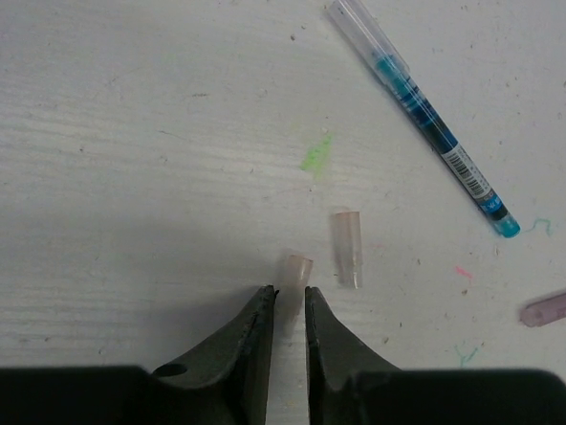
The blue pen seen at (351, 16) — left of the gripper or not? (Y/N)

N

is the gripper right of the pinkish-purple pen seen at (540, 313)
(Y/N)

N

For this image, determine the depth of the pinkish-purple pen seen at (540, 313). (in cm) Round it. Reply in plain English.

Maybe 20 cm.

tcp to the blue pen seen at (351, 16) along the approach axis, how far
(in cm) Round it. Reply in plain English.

The blue pen seen at (351, 16) is 10 cm ahead.

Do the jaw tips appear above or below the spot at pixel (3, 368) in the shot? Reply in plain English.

In the shot, the jaw tips are above the spot at pixel (3, 368).

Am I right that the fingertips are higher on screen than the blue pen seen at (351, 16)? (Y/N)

N.

